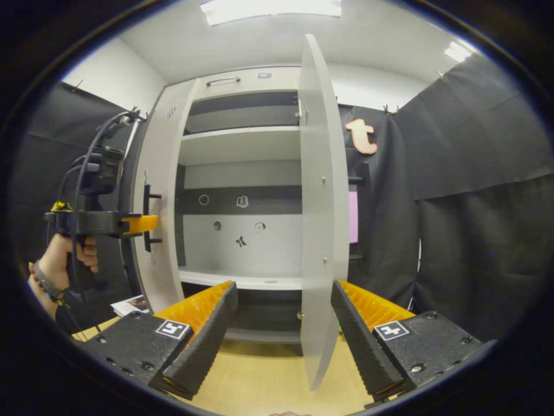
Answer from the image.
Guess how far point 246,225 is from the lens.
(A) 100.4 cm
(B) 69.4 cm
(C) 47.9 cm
(B) 69.4 cm
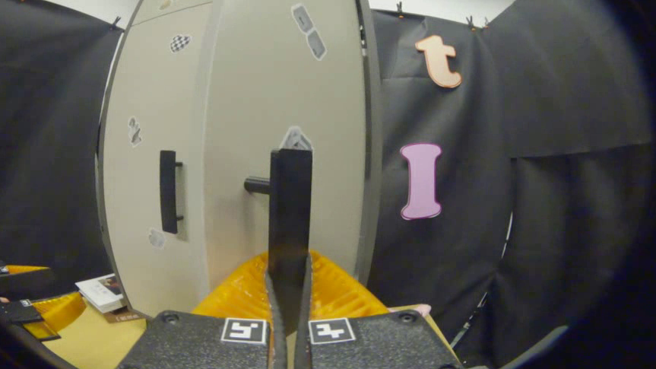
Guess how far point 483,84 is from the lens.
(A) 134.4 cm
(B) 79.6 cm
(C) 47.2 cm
(B) 79.6 cm
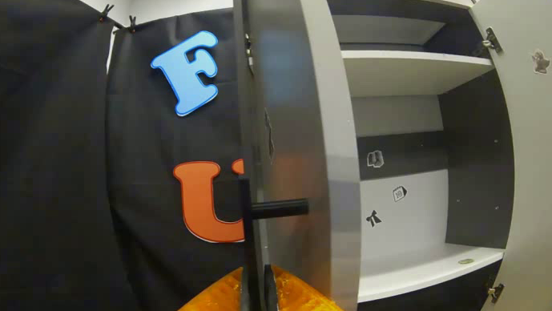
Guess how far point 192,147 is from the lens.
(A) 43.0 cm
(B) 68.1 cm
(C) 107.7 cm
(B) 68.1 cm
